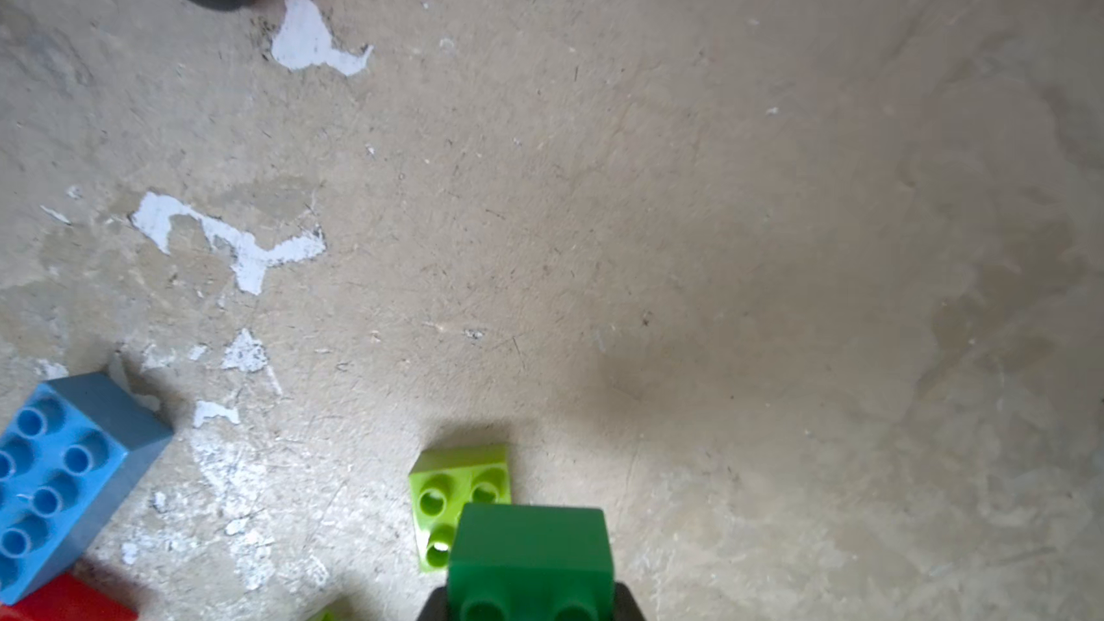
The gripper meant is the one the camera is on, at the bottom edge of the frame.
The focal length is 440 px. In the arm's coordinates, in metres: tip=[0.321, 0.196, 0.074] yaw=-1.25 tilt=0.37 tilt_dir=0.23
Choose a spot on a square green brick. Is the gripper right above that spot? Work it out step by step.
Square green brick: pixel (530, 561)
Spot straight below the gripper: (526, 611)
Gap right in the image ≈ 0.000 m
Gap up in the image ≈ 0.016 m
Image right, in the arm's axes = (cos(yaw), sin(yaw)) = (cos(-1.25), sin(-1.25)) = (0.315, -0.949)
Image up, in the arm's axes = (-sin(yaw), cos(yaw)) = (0.949, 0.315)
Move = gap right * image right + gap up * image up = 0.000 * (0.315, -0.949) + 0.016 * (0.949, 0.315) = (0.015, 0.005) m
New position = tip + move = (0.321, 0.196) + (0.015, 0.005) = (0.336, 0.201) m
Distance to move = sqrt(0.015^2 + 0.005^2) = 0.016 m
Lined up (within 0.02 m)? 0.016 < 0.02, so yes
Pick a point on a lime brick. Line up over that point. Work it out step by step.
Lime brick: pixel (455, 486)
Spot straight below the gripper: (526, 611)
Gap right in the image ≈ -0.021 m
Gap up in the image ≈ 0.009 m
Image right, in the arm's axes = (cos(yaw), sin(yaw)) = (cos(-1.25), sin(-1.25)) = (0.315, -0.949)
Image up, in the arm's axes = (-sin(yaw), cos(yaw)) = (0.949, 0.315)
Move = gap right * image right + gap up * image up = -0.021 * (0.315, -0.949) + 0.009 * (0.949, 0.315) = (0.002, 0.023) m
New position = tip + move = (0.321, 0.196) + (0.002, 0.023) = (0.323, 0.219) m
Distance to move = sqrt(0.002^2 + 0.023^2) = 0.023 m
Lined up before the move (within 0.02 m)? 0.023 >= 0.02, so no
